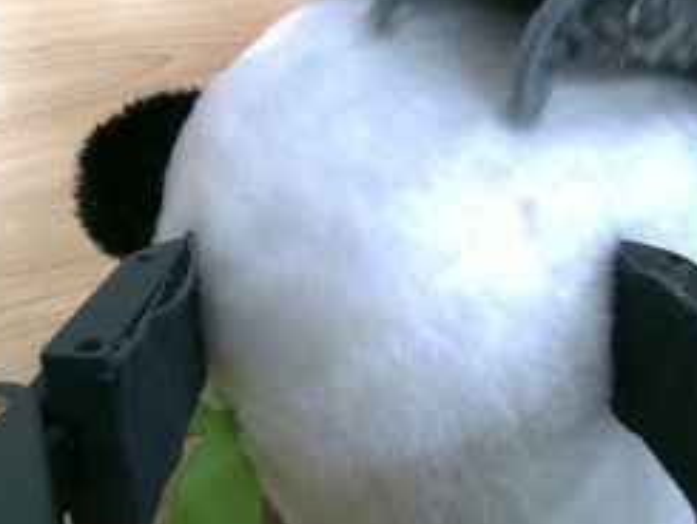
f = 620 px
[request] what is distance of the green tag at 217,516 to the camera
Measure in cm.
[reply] approx. 13.7cm
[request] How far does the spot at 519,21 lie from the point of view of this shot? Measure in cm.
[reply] approx. 11.8cm
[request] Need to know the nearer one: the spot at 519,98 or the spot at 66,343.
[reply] the spot at 66,343
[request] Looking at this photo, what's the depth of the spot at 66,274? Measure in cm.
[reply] approx. 16.3cm
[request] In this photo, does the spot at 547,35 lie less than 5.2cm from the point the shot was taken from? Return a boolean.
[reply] false
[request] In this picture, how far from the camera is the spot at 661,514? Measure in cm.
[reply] approx. 10.1cm
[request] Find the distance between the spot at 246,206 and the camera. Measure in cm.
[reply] approx. 10.9cm
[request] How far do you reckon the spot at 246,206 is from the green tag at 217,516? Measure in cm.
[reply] approx. 7.3cm
